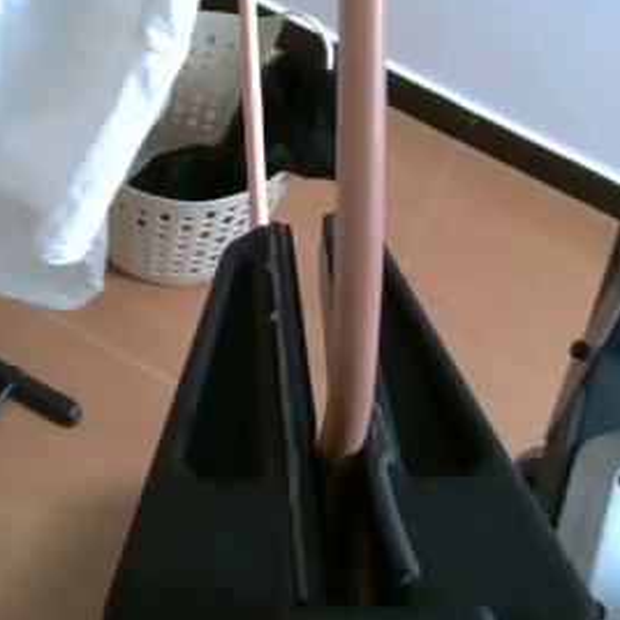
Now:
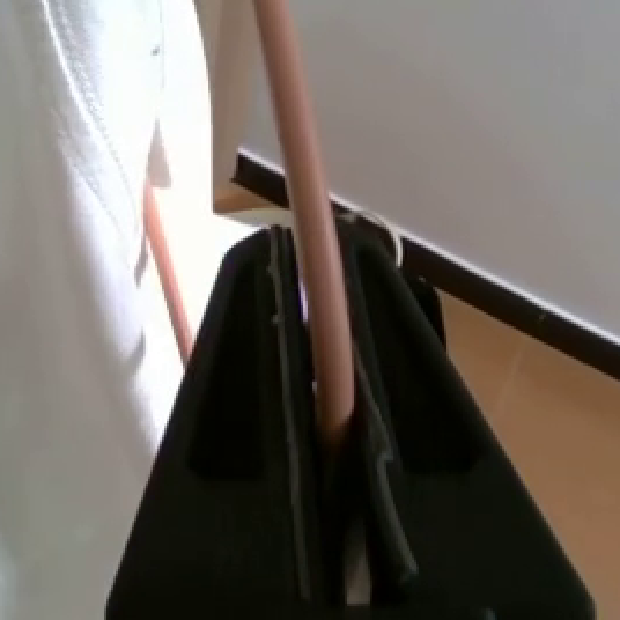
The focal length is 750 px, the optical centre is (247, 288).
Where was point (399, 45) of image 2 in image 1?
out of view
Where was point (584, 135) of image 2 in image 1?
out of view
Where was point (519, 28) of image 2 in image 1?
out of view
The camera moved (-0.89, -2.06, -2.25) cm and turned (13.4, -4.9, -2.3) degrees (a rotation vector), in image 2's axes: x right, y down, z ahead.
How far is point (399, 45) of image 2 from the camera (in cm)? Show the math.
Match in image 1: out of view, so can't triangulate
Depth by eye ≈ 145.2 cm
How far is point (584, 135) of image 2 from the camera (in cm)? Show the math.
Match in image 1: out of view, so can't triangulate
Depth by eye ≈ 137.5 cm
